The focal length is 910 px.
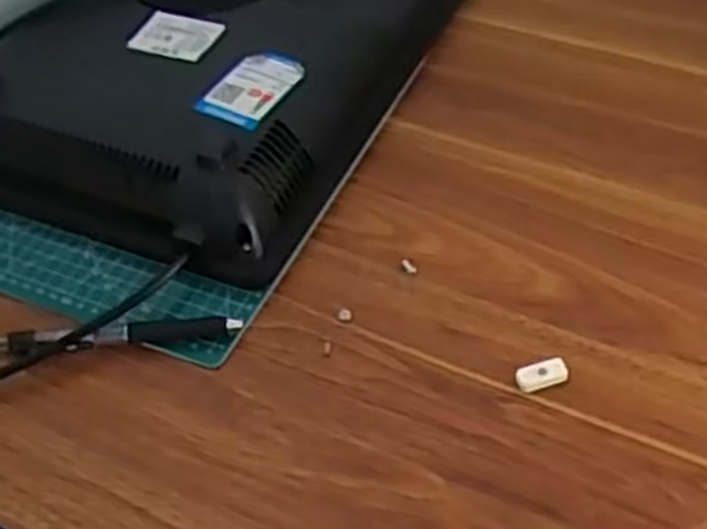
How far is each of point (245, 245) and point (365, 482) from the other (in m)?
0.161

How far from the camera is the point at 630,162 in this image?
1.898 feet

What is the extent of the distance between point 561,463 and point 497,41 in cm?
35.4

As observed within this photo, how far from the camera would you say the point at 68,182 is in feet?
1.857

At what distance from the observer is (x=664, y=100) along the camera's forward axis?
0.610 meters

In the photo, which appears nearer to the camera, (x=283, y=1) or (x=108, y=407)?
(x=108, y=407)

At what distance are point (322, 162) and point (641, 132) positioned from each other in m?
0.209

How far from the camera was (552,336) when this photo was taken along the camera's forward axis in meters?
0.494

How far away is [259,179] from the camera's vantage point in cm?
54.0

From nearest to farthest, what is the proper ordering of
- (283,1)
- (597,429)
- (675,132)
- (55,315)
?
(597,429), (55,315), (675,132), (283,1)

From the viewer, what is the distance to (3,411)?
19.36 inches

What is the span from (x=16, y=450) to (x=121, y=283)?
0.117 meters

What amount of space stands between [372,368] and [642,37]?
35.1 cm

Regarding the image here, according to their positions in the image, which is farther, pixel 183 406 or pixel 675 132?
pixel 675 132

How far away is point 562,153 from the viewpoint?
59.1 centimetres

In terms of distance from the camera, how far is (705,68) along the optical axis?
63.3cm

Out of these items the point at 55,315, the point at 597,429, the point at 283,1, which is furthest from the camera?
the point at 283,1

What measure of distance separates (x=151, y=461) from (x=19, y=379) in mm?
96

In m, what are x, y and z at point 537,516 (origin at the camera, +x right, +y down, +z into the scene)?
(0.087, 0.119, 0.423)

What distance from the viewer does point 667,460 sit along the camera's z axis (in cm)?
43.8

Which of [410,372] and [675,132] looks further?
[675,132]

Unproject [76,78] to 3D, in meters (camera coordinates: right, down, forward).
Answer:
(-0.180, -0.120, 0.602)

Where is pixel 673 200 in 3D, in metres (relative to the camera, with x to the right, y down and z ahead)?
(0.195, -0.039, 0.553)
